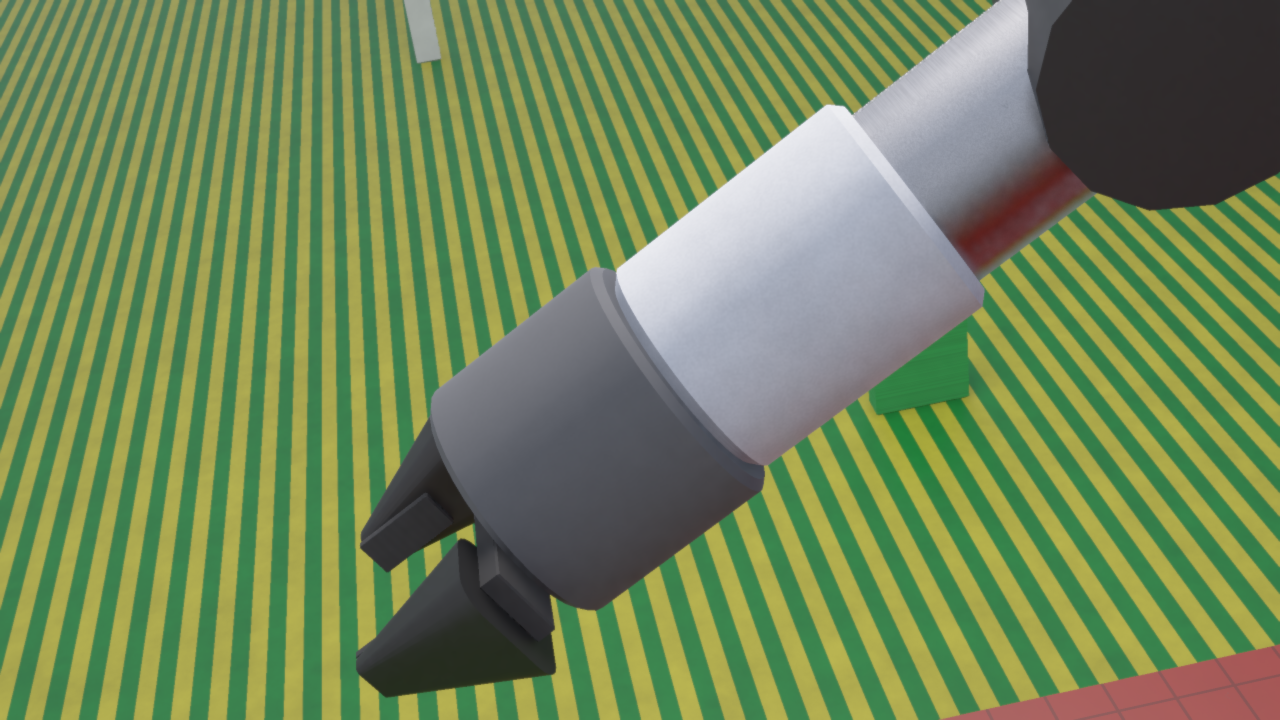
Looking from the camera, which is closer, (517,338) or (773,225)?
(773,225)

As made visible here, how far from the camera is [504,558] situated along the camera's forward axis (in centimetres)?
38.9

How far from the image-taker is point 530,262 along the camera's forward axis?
2.576m

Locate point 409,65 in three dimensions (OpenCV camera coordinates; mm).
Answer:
(-482, -616, 3398)

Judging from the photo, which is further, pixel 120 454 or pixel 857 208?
pixel 120 454

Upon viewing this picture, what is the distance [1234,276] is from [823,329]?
204.9cm

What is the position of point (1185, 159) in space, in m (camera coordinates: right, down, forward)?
(0.124, -0.045, 0.368)

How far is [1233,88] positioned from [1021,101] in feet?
0.150

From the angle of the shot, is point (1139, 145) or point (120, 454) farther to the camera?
point (120, 454)

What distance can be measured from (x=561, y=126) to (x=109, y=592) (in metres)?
1.358

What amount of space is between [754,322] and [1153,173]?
0.097 m

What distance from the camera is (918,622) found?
1751mm

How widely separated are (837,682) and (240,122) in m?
2.023

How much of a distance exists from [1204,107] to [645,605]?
151.4cm

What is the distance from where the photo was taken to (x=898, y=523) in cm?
189.9

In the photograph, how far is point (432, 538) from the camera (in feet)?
1.487

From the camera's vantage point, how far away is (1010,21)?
0.377 metres

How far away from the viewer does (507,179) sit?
2853mm

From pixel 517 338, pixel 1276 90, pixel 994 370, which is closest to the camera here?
pixel 1276 90

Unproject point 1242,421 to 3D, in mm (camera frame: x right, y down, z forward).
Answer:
(734, 75, 1981)

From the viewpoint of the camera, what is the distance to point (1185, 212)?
2.439 m

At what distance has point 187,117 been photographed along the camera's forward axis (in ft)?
10.858

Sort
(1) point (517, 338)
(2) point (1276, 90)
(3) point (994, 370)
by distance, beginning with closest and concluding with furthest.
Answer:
1. (2) point (1276, 90)
2. (1) point (517, 338)
3. (3) point (994, 370)
